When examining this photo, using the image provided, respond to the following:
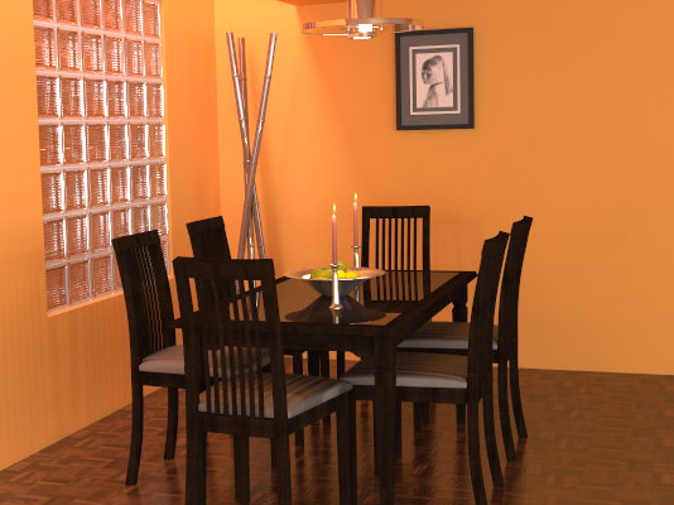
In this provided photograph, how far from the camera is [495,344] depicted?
149 inches

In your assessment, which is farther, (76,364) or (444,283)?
(76,364)

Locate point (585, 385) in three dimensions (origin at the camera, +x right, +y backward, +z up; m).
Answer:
(1.06, -4.87, -0.57)

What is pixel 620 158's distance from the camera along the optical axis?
5.01 m

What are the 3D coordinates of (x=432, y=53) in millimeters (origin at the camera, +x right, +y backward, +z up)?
(435, -5175, 913)

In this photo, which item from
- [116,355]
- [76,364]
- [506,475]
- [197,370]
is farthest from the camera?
[116,355]

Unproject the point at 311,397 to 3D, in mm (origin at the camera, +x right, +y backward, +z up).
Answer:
(-71, -3033, -391)

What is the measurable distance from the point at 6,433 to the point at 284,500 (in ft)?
4.31

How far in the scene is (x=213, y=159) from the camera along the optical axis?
5.49 metres

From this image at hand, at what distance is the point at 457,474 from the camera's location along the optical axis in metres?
3.66

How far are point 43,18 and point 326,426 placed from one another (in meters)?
1.84

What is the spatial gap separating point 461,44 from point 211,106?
48.9 inches

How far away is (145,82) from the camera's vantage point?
4788mm

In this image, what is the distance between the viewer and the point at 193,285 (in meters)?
5.27

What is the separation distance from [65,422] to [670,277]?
2.68 metres

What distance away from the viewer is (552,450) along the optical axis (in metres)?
3.92

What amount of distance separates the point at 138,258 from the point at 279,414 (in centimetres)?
99

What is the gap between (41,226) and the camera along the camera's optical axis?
13.0ft

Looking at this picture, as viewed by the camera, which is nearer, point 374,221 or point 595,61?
point 595,61

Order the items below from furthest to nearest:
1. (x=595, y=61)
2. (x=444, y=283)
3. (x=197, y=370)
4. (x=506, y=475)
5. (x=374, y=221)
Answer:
(x=374, y=221) > (x=595, y=61) > (x=444, y=283) > (x=506, y=475) > (x=197, y=370)

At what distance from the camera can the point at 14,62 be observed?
3787 millimetres

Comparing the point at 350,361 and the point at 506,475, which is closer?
the point at 506,475

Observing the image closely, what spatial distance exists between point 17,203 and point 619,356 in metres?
2.77
